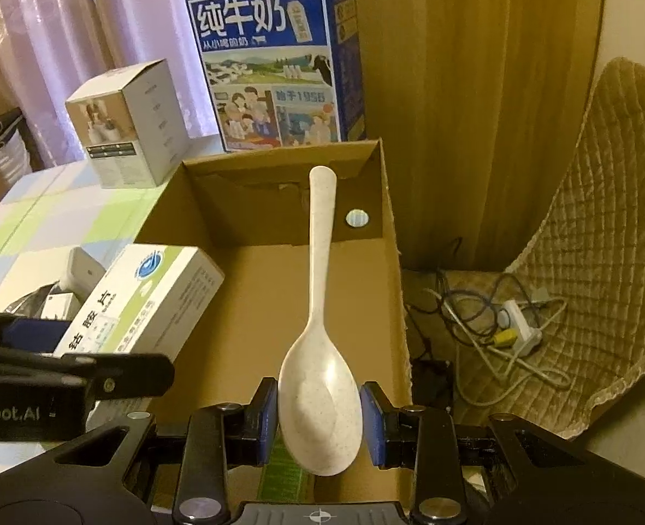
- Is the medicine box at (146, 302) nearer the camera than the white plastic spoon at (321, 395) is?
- nope
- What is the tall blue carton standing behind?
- The open cardboard box
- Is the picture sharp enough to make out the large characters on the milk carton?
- Yes, the large white characters on the carton are clear enough to read.
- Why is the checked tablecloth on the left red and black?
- It isn't red and black; the checked cloth is in pale green, blue and white tones.
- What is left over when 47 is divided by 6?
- The remainder is 5, because 6 times 7 is 42.
